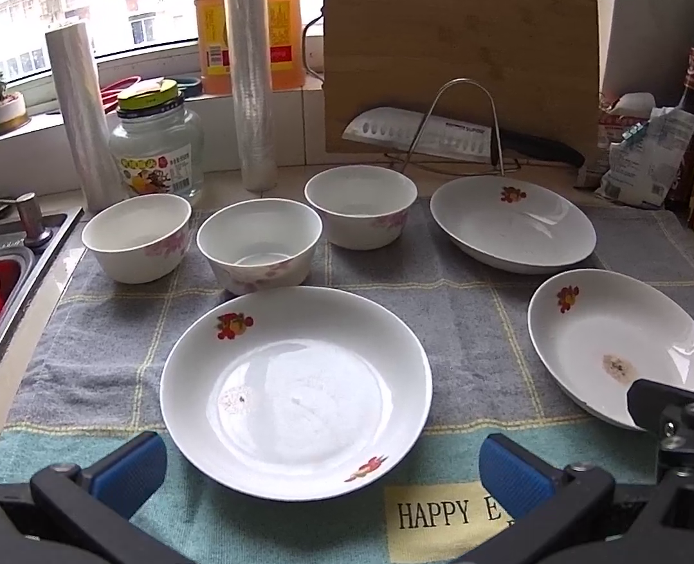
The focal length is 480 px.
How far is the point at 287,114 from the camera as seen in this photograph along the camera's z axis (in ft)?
1.97

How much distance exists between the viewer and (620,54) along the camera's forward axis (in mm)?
564

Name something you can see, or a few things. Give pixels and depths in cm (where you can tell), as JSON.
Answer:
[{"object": "cutting board", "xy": [458, 52], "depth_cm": 51.0}, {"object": "jar", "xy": [155, 146], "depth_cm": 49.9}, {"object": "wire rack", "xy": [496, 129]}]

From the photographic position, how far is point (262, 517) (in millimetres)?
260

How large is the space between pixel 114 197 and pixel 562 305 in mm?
537

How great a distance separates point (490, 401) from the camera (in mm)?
331

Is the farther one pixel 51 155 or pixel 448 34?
pixel 51 155

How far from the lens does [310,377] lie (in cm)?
34.2

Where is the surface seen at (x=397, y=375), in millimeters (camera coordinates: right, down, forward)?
(36, 66, 331)

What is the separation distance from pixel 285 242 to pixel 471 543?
12.27 inches

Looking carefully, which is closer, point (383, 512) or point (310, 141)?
point (383, 512)

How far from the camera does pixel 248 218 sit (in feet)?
1.47

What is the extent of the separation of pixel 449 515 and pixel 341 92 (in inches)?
17.56

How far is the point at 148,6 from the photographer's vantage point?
61.2 centimetres

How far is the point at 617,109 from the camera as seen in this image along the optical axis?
1.894 ft

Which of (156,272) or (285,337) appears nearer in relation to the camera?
(285,337)

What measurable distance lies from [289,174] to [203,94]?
163mm

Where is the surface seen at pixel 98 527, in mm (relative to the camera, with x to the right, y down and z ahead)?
(-41, 40, 64)
